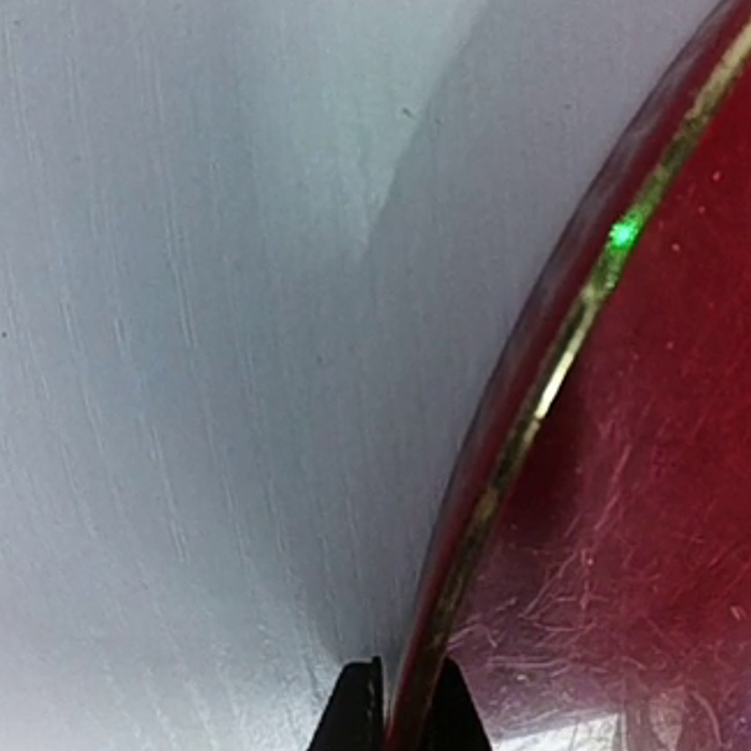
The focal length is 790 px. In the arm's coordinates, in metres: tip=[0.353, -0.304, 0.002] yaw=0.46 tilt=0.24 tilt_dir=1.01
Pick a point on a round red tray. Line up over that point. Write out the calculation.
Round red tray: at (622, 246)
Going straight down, the gripper lands at: (405, 678)
Offset right in the picture ≈ 0.021 m
Offset up in the picture ≈ 0.059 m
Picture right, in the arm's axes = (cos(yaw), sin(yaw)) = (cos(0.46), sin(0.46)) = (0.896, 0.444)
Picture up, in the arm's axes = (-sin(yaw), cos(yaw)) = (-0.444, 0.896)
Move = offset right × picture right + offset up × picture up = 0.021 × (0.896, 0.444) + 0.059 × (-0.444, 0.896) = (-0.007, 0.062) m
Target = tip + move = (0.353, -0.304) + (-0.007, 0.062) = (0.346, -0.242) m
Length of the move = √((-0.007)² + 0.062²) = 0.062 m
Lined up to begin with (within 0.02 m)? 0.062 ≥ 0.02, so no
